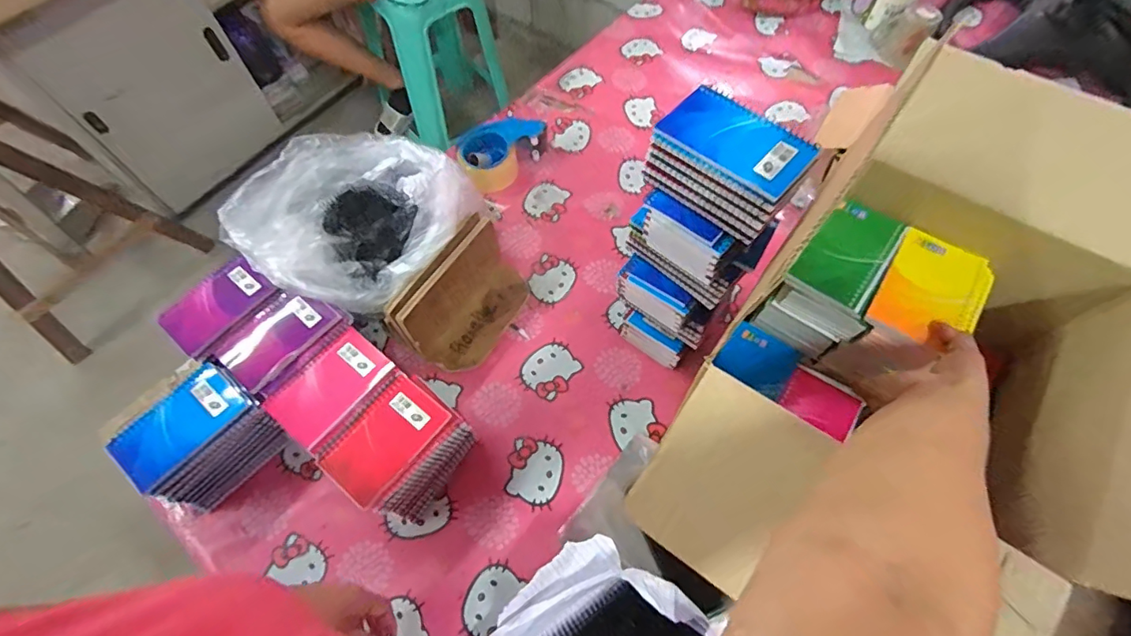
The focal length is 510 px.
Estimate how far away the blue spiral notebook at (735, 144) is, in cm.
47.9
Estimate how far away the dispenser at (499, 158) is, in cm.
89.8
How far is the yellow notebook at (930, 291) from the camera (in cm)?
51.9
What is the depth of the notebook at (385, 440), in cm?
58.2
